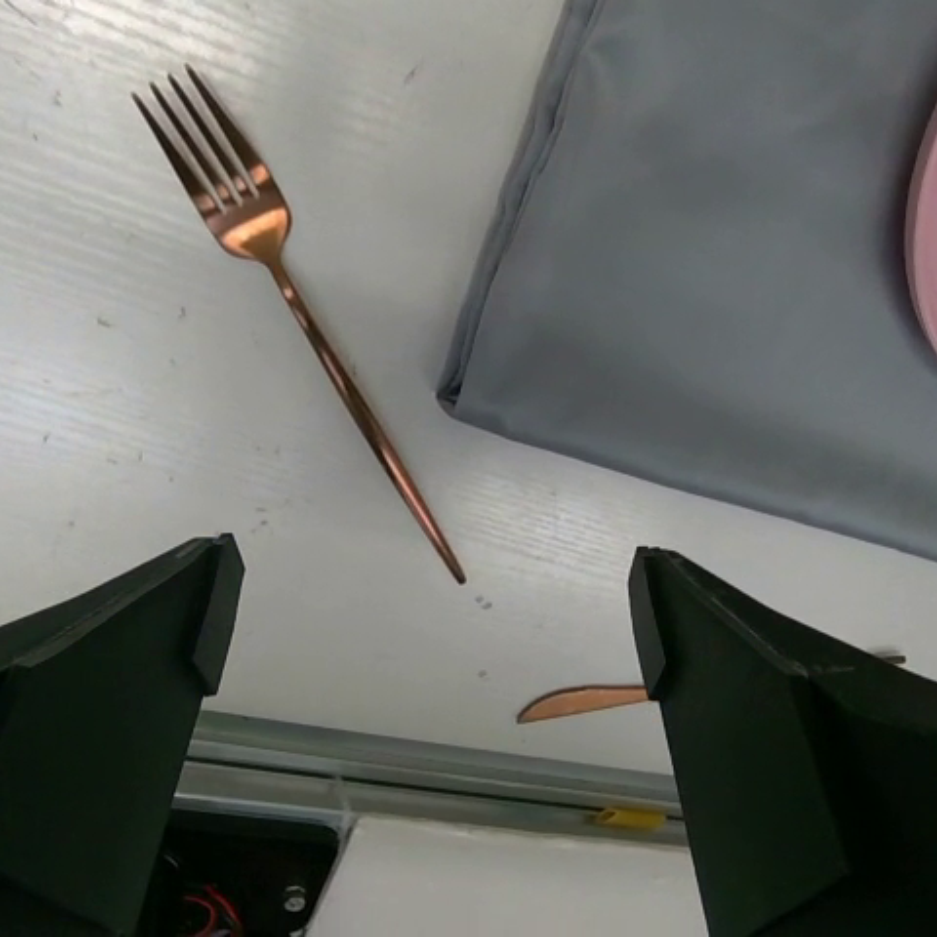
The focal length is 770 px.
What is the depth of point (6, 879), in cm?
8.1
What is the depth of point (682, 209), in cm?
27.8
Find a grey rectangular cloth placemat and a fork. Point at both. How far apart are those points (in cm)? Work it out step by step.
Grey rectangular cloth placemat: pixel (688, 317), depth ≈ 29.7 cm
Fork: pixel (237, 196), depth ≈ 24.8 cm
Gap across the image ≈ 16.3 cm
Depth gap = 29.7 − 24.8 = 4.9 cm
Straight-line distance = √(gap across the image² + depth gap²) = √(16.3² + 4.9²) = 17.0 cm
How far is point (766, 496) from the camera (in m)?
0.340
